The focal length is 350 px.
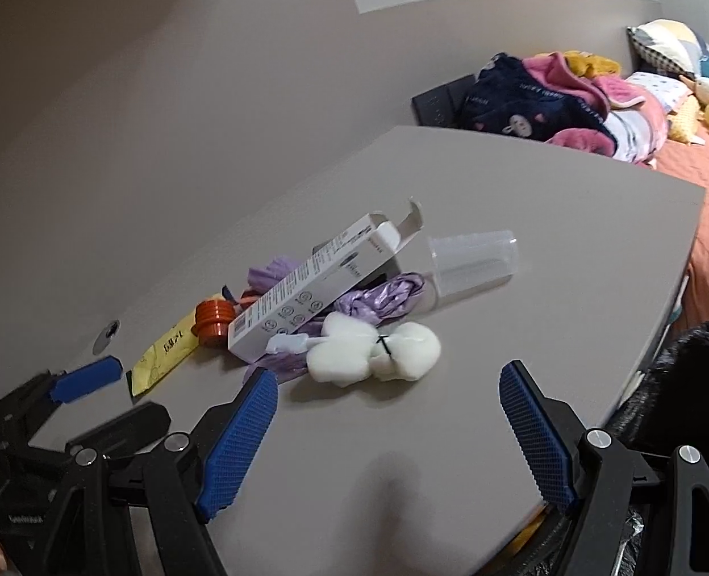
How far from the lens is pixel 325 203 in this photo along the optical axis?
42.6 cm

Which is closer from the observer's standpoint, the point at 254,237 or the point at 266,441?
the point at 266,441

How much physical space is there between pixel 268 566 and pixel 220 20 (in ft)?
1.871

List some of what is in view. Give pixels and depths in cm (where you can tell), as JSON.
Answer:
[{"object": "clear cup", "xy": [472, 259]}, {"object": "long white carton", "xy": [319, 288], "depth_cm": 23.2}]

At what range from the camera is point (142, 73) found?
33.1 cm

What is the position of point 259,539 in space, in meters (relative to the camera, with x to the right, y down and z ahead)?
(-0.057, 0.142, 0.155)

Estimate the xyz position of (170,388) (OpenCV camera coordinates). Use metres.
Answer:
(-0.170, 0.091, 0.279)

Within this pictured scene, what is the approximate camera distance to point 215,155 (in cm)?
44.0

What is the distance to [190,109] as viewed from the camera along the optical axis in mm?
392

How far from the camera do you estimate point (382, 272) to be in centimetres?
24.7

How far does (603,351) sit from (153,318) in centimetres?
45.8

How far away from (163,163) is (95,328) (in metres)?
0.271

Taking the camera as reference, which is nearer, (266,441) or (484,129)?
(266,441)

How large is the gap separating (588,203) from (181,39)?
1.695 feet

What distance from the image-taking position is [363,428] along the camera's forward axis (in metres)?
0.189

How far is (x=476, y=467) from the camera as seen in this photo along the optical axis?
0.481 ft

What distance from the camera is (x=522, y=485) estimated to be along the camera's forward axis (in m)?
0.130
